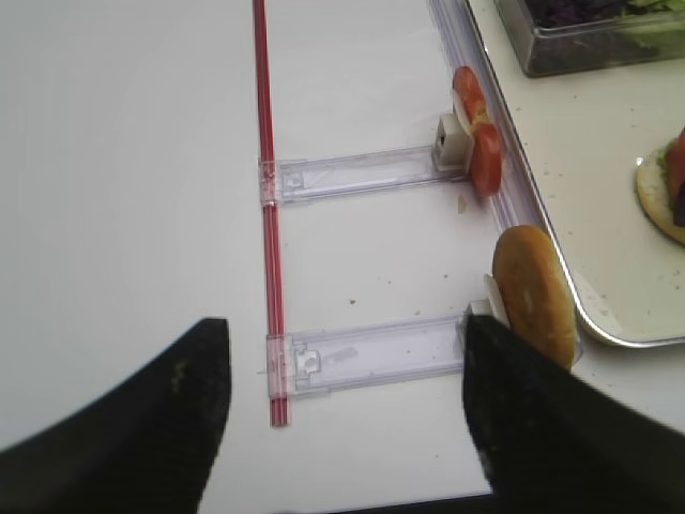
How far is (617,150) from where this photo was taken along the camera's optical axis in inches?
15.39

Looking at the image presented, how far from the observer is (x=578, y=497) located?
0.221ft

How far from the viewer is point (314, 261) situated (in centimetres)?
36.3

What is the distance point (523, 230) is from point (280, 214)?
0.581 feet

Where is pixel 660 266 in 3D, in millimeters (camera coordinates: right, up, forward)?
(206, -22, 344)

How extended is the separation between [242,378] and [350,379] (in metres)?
0.07

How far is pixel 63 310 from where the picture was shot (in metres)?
0.36

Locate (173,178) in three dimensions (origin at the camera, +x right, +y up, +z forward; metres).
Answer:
(-0.131, 0.041, 0.406)

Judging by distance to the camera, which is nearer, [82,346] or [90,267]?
[82,346]

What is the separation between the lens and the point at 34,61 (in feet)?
1.58

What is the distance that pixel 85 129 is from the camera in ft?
1.43

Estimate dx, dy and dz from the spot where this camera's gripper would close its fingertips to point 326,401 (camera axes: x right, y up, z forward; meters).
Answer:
(-0.011, -0.074, 0.195)

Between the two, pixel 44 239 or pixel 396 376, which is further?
pixel 44 239

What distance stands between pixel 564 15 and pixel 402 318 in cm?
30.0

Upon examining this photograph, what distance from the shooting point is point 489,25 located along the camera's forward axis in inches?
18.40

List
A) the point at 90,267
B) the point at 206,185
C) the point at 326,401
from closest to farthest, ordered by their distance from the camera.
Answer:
the point at 326,401 → the point at 90,267 → the point at 206,185

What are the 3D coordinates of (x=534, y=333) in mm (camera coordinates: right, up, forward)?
(93, -50, 258)

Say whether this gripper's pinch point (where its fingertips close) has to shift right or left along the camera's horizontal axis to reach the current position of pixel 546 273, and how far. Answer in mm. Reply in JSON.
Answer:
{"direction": "right", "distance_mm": 95}

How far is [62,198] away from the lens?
1.320 ft

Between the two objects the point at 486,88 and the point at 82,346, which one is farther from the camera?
the point at 486,88

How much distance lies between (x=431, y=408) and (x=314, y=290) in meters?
0.10

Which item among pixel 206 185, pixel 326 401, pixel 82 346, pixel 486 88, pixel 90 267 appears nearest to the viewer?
pixel 326 401

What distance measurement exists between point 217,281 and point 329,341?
3.49 inches

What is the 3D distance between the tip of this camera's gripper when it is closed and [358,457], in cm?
20.5

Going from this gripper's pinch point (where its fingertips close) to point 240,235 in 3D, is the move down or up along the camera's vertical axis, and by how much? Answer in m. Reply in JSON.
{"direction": "up", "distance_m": 0.026}

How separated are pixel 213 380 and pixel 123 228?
31.1cm

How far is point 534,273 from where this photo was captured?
0.844 ft
